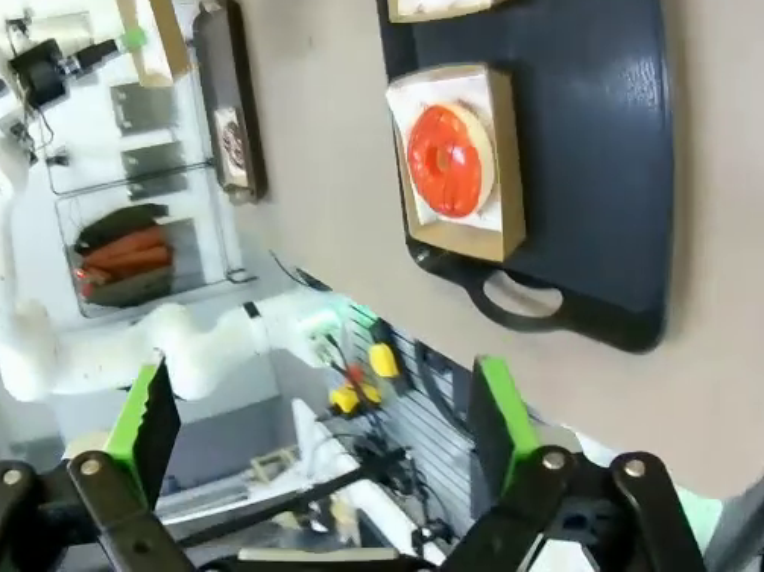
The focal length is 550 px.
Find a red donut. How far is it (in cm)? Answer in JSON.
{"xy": [448, 150], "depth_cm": 42.2}
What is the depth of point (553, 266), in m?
0.387
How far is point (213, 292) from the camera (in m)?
4.621
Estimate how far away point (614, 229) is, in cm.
32.7
